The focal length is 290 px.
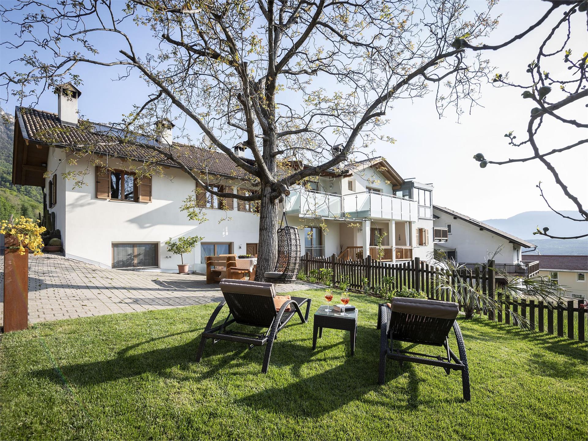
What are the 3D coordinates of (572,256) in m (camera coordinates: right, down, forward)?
(28.70, 3.74, 30.31)

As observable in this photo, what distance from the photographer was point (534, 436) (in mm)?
2584

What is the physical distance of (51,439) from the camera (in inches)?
92.7

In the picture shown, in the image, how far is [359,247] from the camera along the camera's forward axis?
1909 centimetres

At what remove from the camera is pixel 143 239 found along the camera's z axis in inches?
535

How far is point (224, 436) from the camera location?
249 centimetres

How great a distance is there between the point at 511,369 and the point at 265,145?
26.3 feet

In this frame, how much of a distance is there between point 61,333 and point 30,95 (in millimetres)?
5286

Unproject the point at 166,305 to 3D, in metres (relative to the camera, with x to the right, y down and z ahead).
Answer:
(-2.92, 1.94, 6.74)

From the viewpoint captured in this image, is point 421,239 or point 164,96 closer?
point 164,96

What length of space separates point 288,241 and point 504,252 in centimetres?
2968

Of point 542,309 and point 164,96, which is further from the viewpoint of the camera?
point 164,96

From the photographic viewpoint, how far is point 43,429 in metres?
2.45

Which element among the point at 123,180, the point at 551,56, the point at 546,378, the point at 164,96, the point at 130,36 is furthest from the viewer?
the point at 123,180

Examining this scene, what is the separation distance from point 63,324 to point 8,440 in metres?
3.01

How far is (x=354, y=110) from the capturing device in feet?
31.2

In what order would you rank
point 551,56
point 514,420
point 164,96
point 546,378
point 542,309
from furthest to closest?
point 164,96 → point 542,309 → point 546,378 → point 514,420 → point 551,56

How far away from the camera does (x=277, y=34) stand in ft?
29.7

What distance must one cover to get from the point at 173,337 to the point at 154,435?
220 centimetres

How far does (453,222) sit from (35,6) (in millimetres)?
34433

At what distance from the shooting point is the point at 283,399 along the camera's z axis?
3.05 m

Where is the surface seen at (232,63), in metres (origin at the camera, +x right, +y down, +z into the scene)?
(-1.47, -3.78, 7.08)

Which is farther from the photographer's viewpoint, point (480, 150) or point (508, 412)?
point (508, 412)
